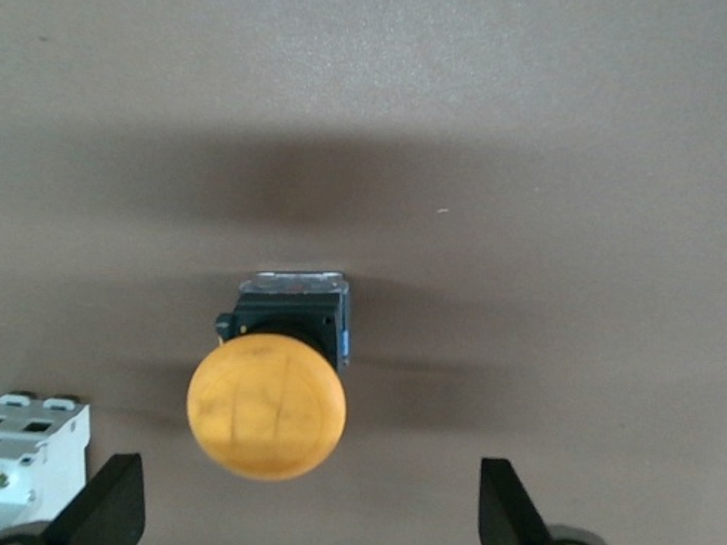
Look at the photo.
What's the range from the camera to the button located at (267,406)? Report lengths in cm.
That's 13.5 centimeters.

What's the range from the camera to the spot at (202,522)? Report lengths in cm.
That's 23.5 centimeters.

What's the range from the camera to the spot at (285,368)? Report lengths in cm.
That's 13.4 centimeters.

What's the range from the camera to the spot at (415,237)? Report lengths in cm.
That's 20.6 centimeters.

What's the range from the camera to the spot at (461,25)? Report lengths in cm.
That's 18.8 centimeters.

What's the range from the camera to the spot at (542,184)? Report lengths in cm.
That's 20.2 centimeters.

